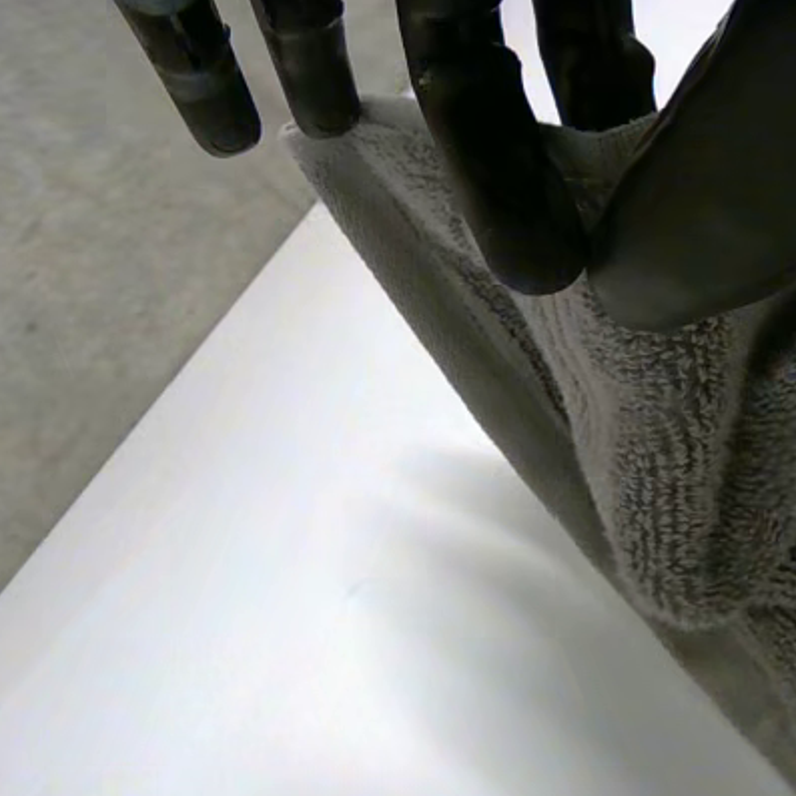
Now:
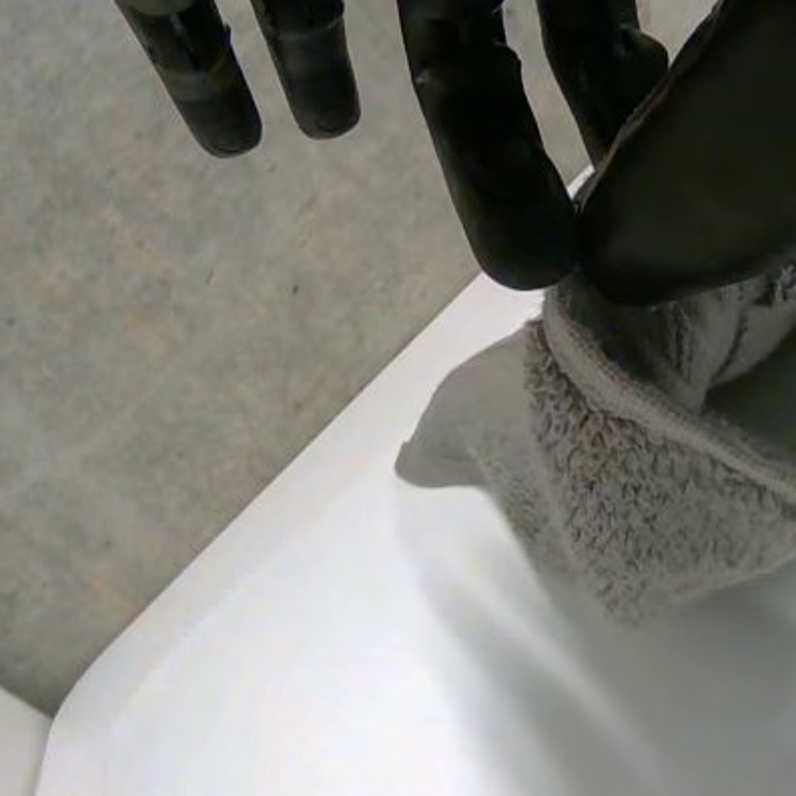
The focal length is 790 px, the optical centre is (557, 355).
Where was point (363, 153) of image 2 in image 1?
[92, 162]
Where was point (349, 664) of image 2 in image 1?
[157, 777]
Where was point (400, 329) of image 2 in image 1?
[168, 354]
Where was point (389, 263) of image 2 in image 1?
[144, 283]
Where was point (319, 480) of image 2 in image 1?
[96, 543]
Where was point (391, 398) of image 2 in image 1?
[169, 437]
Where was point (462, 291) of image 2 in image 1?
[234, 303]
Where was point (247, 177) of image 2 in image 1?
out of view
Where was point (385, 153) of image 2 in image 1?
[120, 160]
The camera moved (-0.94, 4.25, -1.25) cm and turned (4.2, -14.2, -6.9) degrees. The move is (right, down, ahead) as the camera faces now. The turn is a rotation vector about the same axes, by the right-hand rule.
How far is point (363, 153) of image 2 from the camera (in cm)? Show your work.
In image 1: (92, 162)
Lens distortion: small
Corrected for the turn = (92, 162) rotated by (-4.2, 14.2, 6.9) degrees = (350, 201)
Disparity in y = 201 - 153 = 48 px
Pixels from centre = 201 - 355 = -154 px
Depth = (focal length * move down - pixels from centre * move ahead) / disparity = (790 * 4.25 - (-154) * (-1.25)) / 48 = (3357.5 - 192.5) / 48 = 3165 / 48 = 65.9 cm
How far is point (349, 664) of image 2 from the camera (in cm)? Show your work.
In image 1: (157, 777)
Lens distortion: small
Corrected for the turn = (157, 777) rotated by (-4.2, 14.2, 6.9) degrees = (322, 772)
Disparity in y = 772 - 664 = 108 px
Pixels from centre = 772 - 355 = 417 px
Depth = (focal length * move down - pixels from centre * move ahead) / disparity = (790 * 4.25 - 417 * (-1.25)) / 108 = (3357.5 - (-521.25)) / 108 = 3878.75 / 108 = 35.9 cm
